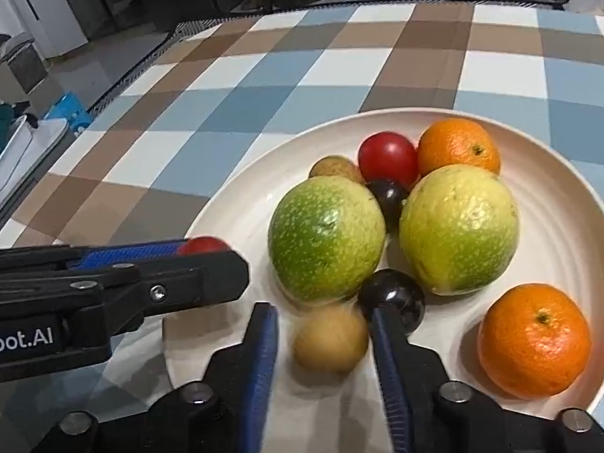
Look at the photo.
- If the small tan fruit at <331, 339> were pushed to the red fruit at <387, 154>, would it move closer to the viewer or farther from the viewer?
= farther
- Suppose the fingers open to 10 millimetres. Is the red fruit at <387, 154> too wide to slip between them? True or false?
= true
- relative to the small tan fruit at <331, 339>, is the red fruit at <387, 154> down or up in the photo
= up
